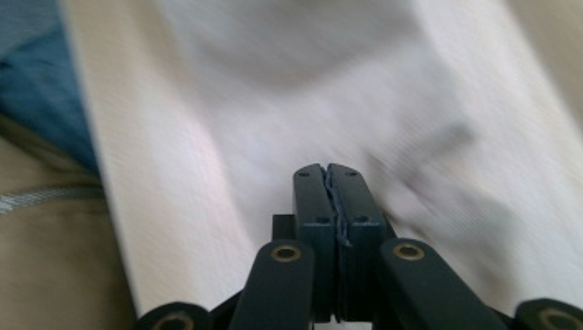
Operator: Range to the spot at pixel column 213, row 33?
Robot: 14.9 cm
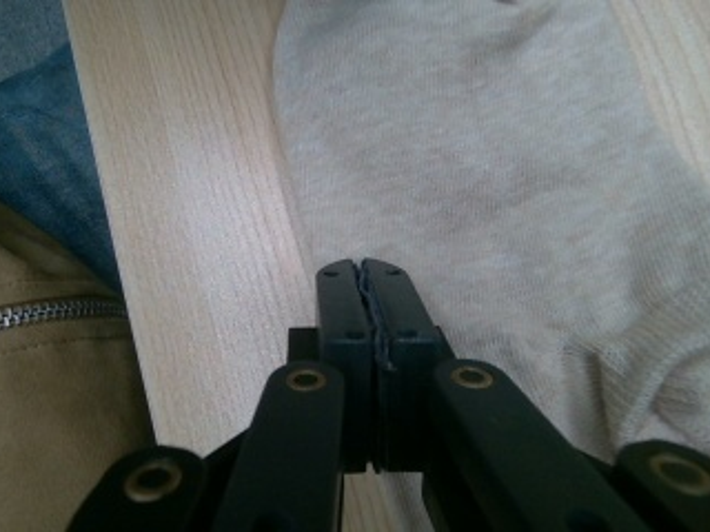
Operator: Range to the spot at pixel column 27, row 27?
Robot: 88.8 cm
